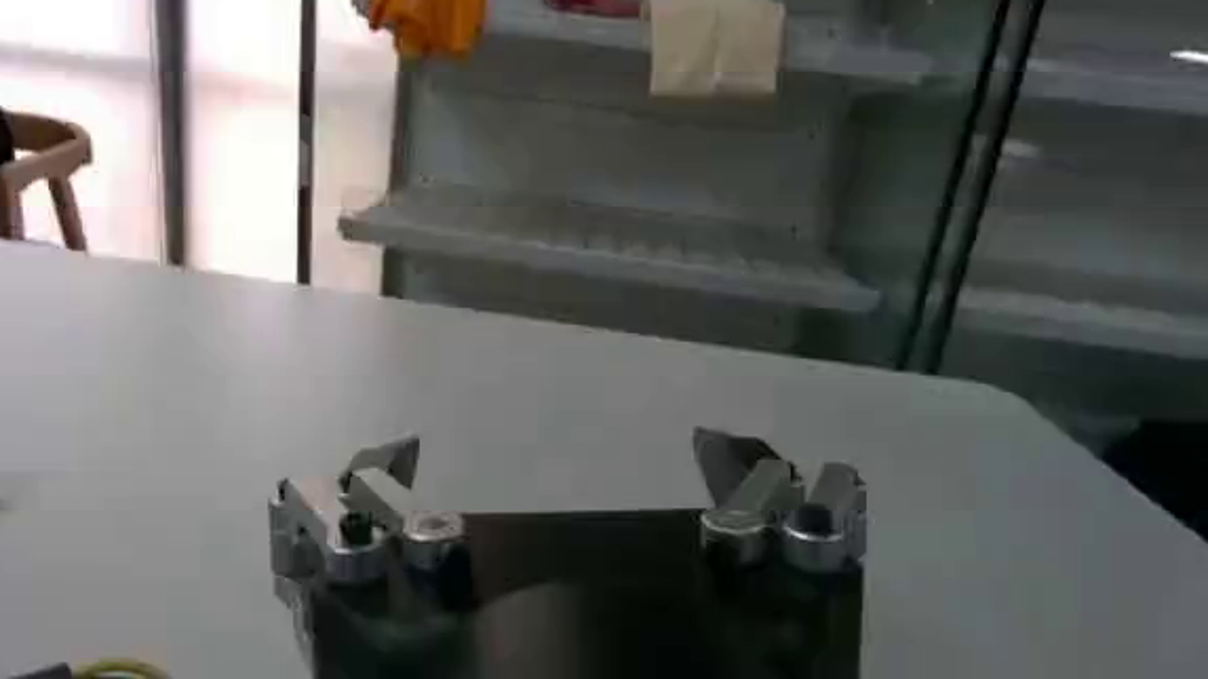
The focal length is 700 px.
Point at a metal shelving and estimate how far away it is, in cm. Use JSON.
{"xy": [698, 254], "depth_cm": 122.0}
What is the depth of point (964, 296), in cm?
112.9
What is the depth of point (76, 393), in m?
0.413
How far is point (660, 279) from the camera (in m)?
1.147
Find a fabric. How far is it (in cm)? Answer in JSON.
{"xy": [717, 28], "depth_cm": 103.6}
